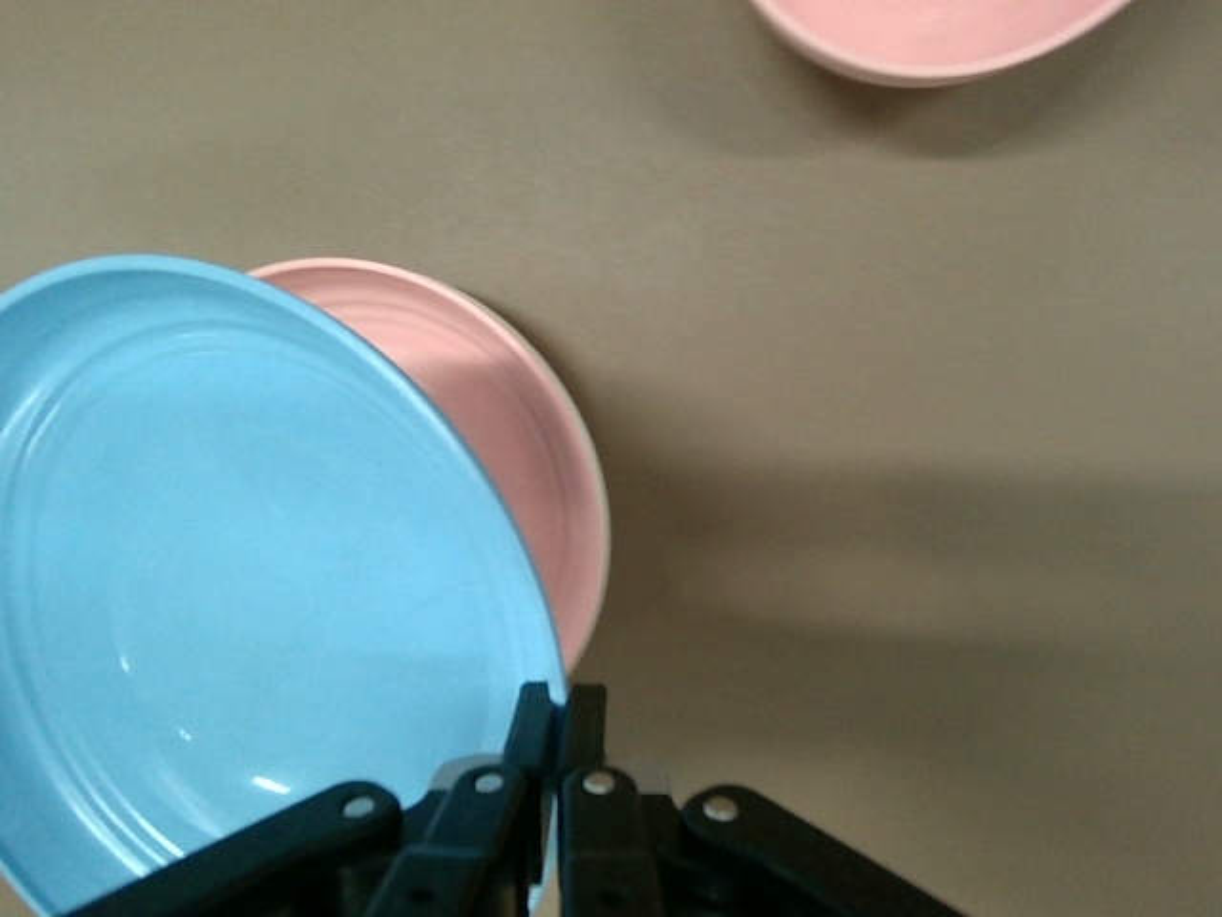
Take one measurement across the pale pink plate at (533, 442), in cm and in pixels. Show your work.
Physical size ≈ 14.5 cm
Edges: (352, 259), (606, 580)
Size in the image = sqrt((606 - 352)^2 + (580 - 259)^2) = 409 px
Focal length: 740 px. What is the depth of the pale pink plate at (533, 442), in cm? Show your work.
Distance from the camera = focal length * physical size / size in the image = 740 * 14.5 / 409 = 26.2 cm
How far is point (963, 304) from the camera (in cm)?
25.9
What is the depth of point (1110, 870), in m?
0.279
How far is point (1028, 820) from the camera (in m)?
0.282
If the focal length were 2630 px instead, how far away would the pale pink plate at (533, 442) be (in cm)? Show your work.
Distance from the camera = focal length * physical size / size in the image = 2630 * 14.5 / 409 = 93.2 cm
